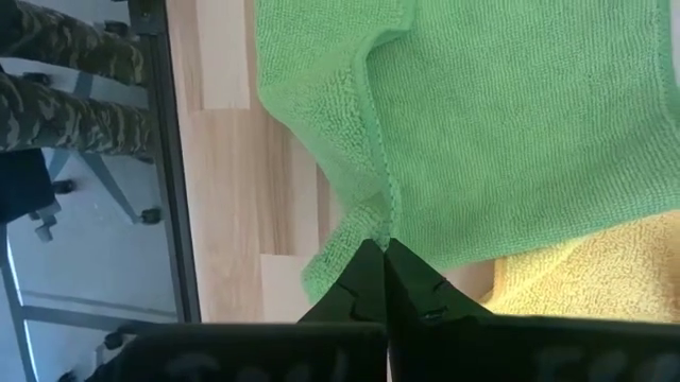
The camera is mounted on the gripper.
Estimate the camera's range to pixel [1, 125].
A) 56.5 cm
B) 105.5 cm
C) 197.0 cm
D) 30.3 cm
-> A
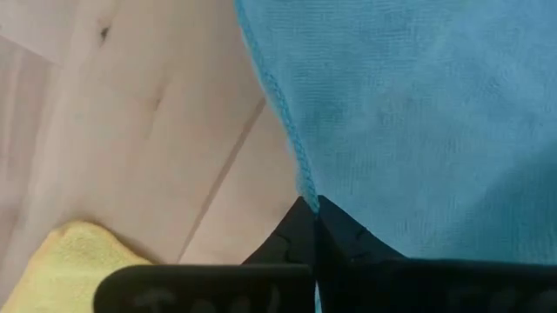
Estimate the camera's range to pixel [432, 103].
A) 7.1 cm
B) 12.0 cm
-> B
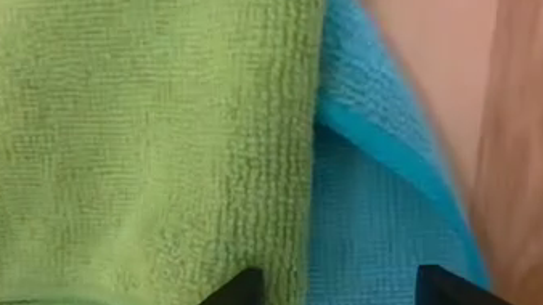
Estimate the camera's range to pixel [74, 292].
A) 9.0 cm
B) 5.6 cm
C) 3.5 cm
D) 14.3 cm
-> D
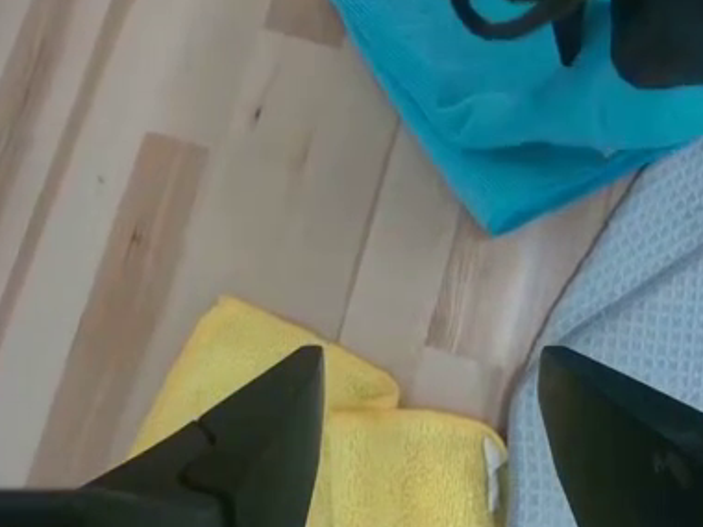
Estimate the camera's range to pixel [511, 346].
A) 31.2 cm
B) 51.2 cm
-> A
